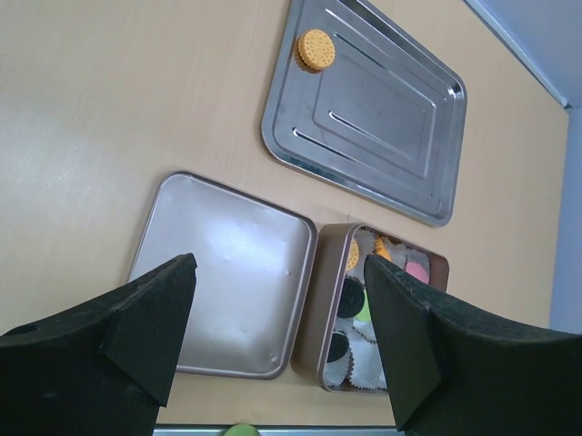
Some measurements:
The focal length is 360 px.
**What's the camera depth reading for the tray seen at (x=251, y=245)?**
37.9 cm

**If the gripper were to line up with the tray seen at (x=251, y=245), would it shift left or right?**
left

